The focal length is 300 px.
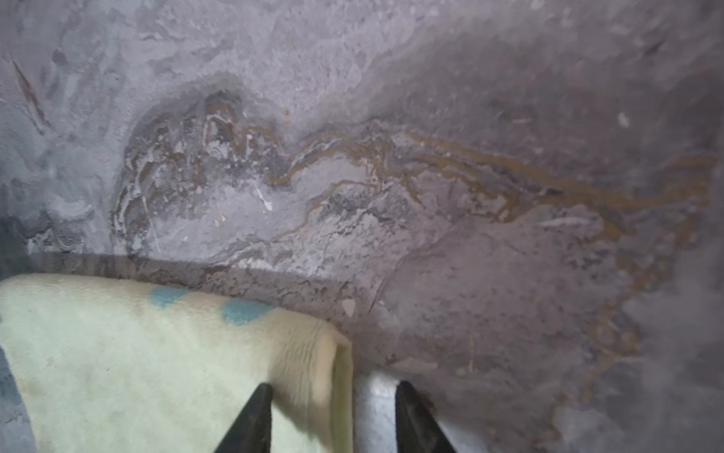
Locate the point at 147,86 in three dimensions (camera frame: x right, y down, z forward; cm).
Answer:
(-9.8, -6.0, 12.8)

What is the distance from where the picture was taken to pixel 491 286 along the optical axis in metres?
0.089

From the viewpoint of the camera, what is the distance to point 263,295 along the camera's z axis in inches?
4.64

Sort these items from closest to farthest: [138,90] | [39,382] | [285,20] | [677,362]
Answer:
1. [677,362]
2. [285,20]
3. [138,90]
4. [39,382]

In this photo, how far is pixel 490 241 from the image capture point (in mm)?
88

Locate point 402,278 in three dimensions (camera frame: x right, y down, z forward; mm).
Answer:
(12, 16, 97)

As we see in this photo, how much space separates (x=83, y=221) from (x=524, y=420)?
0.739ft

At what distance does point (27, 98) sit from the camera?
0.166 m

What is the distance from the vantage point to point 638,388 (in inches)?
3.16

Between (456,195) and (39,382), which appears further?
(39,382)

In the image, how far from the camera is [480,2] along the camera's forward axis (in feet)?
0.269

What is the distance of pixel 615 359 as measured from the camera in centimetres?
8.1

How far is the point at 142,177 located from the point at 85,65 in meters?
0.067

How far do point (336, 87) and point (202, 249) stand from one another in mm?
86

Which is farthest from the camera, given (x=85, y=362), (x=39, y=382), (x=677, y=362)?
(x=39, y=382)

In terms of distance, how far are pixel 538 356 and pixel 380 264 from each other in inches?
1.94

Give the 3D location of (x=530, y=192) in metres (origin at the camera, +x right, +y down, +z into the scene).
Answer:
(0.043, -0.008, 0.083)

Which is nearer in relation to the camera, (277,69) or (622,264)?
(622,264)

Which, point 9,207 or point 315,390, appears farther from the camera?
point 9,207

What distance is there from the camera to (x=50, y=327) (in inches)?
6.24

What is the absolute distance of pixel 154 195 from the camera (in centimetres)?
13.4

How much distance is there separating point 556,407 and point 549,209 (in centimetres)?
5.1
